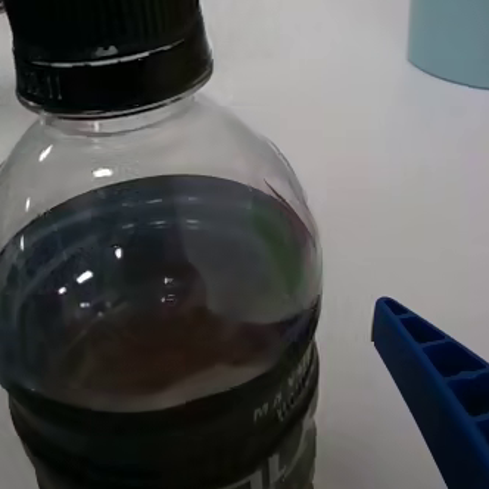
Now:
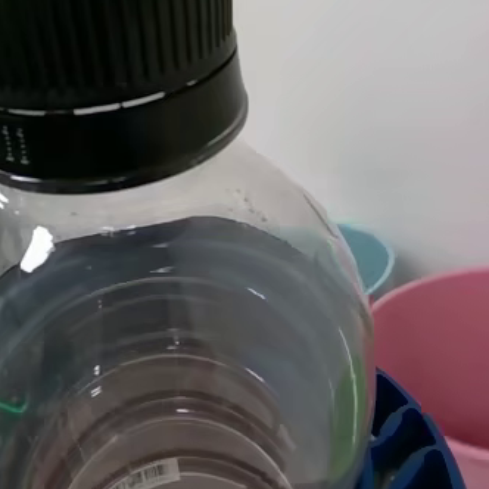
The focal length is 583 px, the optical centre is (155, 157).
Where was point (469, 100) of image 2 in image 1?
out of view
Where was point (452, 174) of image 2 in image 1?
out of view
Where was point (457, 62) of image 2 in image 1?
out of view
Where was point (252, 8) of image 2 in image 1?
out of view
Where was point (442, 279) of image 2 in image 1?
out of view
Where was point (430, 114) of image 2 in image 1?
out of view
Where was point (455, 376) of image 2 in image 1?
out of view
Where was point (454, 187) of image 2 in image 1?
out of view
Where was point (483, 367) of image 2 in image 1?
out of view
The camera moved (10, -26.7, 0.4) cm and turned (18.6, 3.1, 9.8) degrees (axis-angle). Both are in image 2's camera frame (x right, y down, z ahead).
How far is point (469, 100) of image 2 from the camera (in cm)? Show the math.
In image 1: out of view, so can't triangulate
Depth by eye ≈ 37.7 cm
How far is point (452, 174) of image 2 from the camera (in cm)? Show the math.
In image 1: out of view, so can't triangulate
Depth by eye ≈ 40.6 cm
